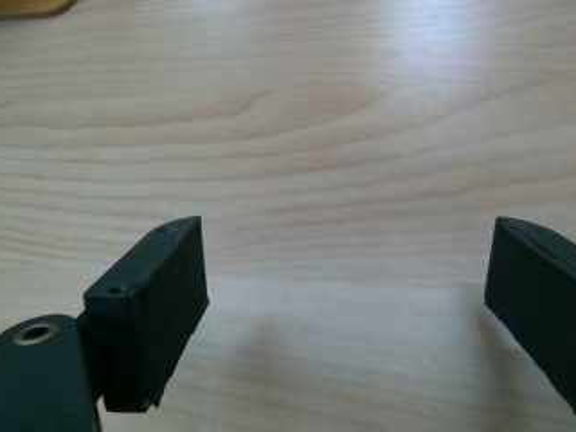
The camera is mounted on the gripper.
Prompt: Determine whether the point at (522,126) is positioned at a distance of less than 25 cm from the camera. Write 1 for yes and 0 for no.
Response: 1

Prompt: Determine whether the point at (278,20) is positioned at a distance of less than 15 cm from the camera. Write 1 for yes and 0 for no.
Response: 0

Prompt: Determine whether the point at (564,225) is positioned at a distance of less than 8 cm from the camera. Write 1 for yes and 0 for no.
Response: 0

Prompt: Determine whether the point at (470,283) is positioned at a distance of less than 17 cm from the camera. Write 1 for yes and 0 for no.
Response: 1

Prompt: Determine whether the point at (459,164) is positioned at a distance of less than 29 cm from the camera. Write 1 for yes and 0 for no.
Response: 1

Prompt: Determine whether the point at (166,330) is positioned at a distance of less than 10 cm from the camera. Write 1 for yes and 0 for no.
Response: 1

